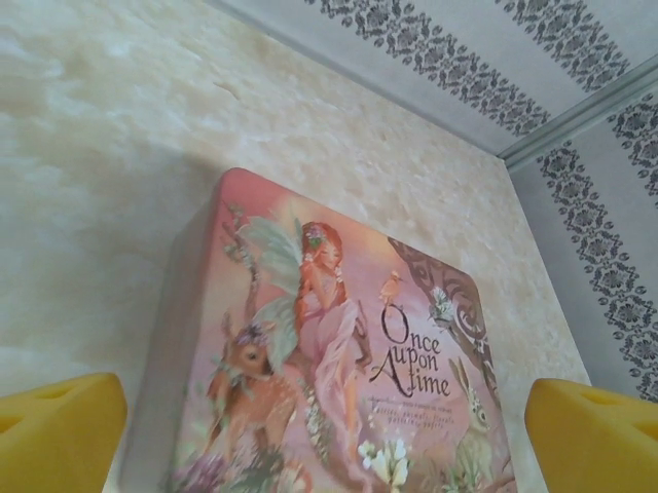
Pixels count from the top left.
<question>Check which of the point at x=334, y=439 and the point at x=139, y=93 is farther from the camera.
[1] the point at x=139, y=93
[2] the point at x=334, y=439</question>
<answer>[1] the point at x=139, y=93</answer>
<question>How far is the point at x=499, y=435 from where the picture was taken?
[1] 11.3 inches
[2] 7.4 inches
[3] 26.8 inches
[4] 17.4 inches</question>
<answer>[1] 11.3 inches</answer>
<question>What depth does the camera see the point at x=592, y=67 at?
[1] 51.3 inches
[2] 26.0 inches</question>
<answer>[2] 26.0 inches</answer>
<question>Say how far the point at x=139, y=93 is from the point at x=334, y=439.
[1] 6.2 inches
[2] 11.6 inches</question>
<answer>[2] 11.6 inches</answer>
<question>Which object, the point at x=269, y=172 or the point at x=582, y=368, has more distance to the camera?
[1] the point at x=582, y=368
[2] the point at x=269, y=172</question>
<answer>[1] the point at x=582, y=368</answer>
<question>Looking at this photo, what's the depth of the point at x=175, y=249?
[1] 34.3 inches
[2] 60.5 inches
[3] 19.5 inches
[4] 11.0 inches</question>
<answer>[4] 11.0 inches</answer>
<question>Estimate how far the point at x=499, y=435 lies from the point at x=269, y=172 in the physical scene.
[1] 11.3 inches
[2] 51.3 inches
[3] 24.1 inches</question>
<answer>[1] 11.3 inches</answer>
